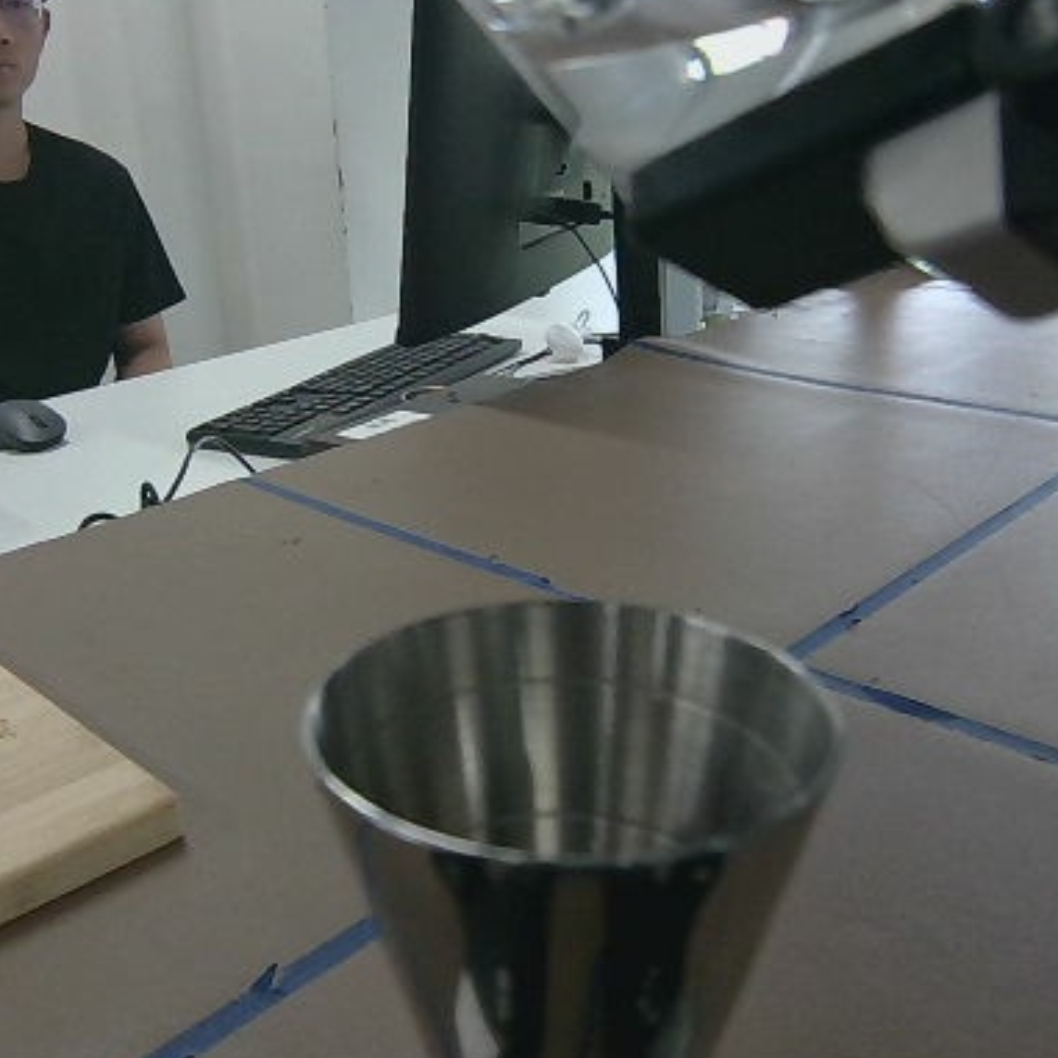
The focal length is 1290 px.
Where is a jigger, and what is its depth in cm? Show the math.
Pixel: (545, 912)
Edges: (356, 860), (792, 860)
Apparent size = 792 - 356 = 436 px
Physical size ≈ 7.0 cm
Depth = focal length × physical size / apparent size = 1290 × 7.0 / 436 = 20.7 cm
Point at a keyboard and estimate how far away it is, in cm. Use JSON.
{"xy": [304, 404], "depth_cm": 130.6}
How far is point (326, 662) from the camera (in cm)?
57.5
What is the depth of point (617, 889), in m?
0.190
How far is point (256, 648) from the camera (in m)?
0.591
